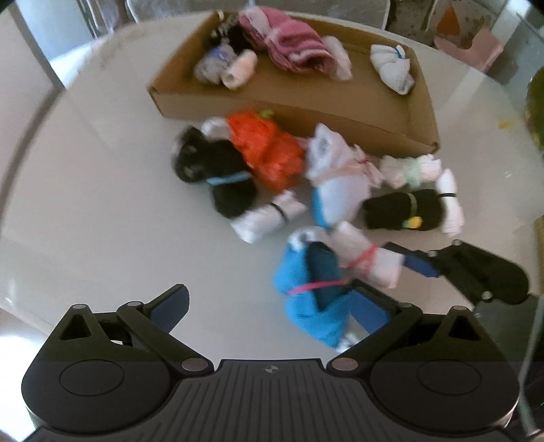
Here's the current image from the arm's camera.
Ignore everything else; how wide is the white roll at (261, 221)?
2.4 cm
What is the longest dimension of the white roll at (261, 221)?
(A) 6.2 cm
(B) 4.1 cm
A
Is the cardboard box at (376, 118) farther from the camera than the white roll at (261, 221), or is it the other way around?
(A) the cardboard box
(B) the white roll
A
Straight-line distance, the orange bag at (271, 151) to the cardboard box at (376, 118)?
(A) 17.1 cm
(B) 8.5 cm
A
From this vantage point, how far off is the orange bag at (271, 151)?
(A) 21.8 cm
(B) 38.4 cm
A
